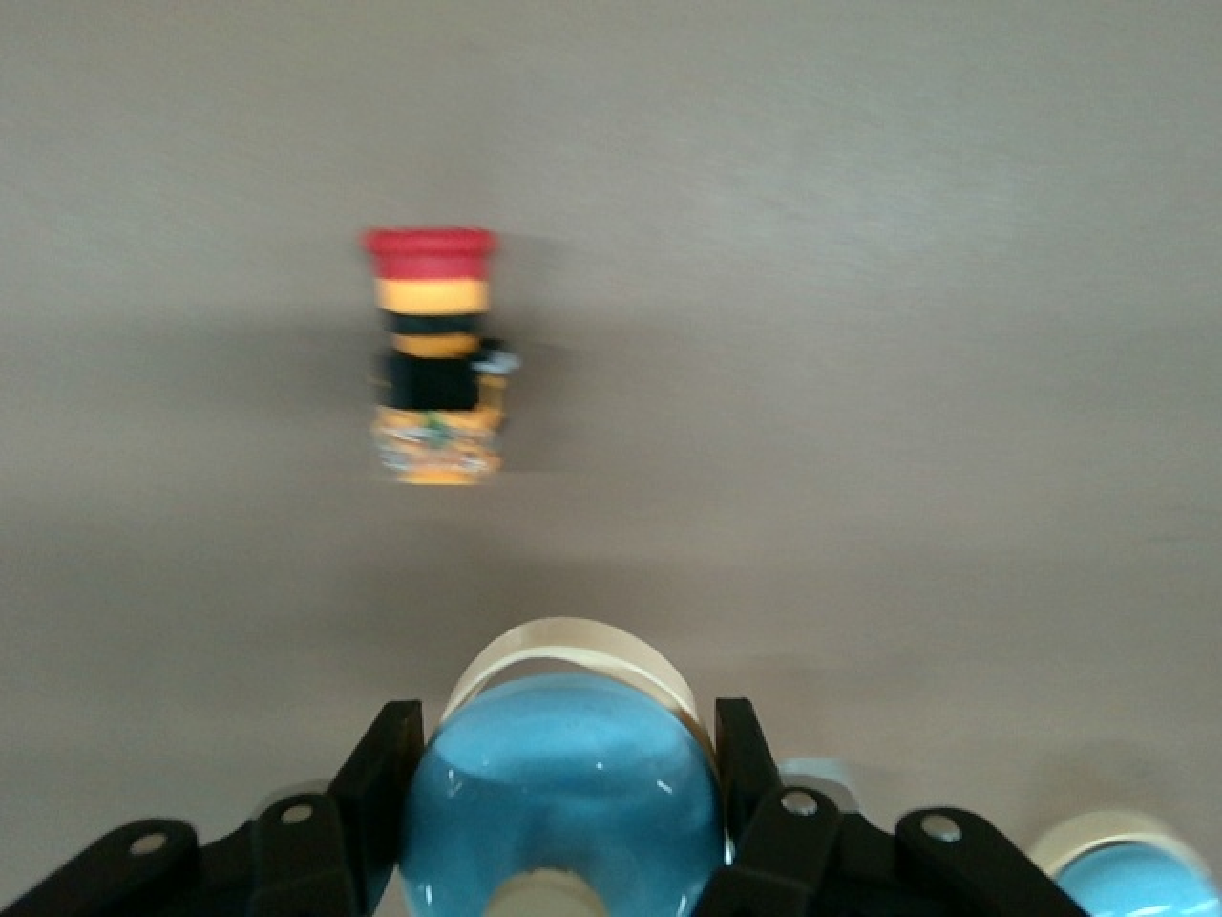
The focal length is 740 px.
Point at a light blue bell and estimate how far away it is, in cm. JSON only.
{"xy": [558, 793], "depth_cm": 11.8}
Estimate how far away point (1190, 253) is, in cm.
23.5
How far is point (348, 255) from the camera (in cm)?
23.9
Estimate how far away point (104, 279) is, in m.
0.242
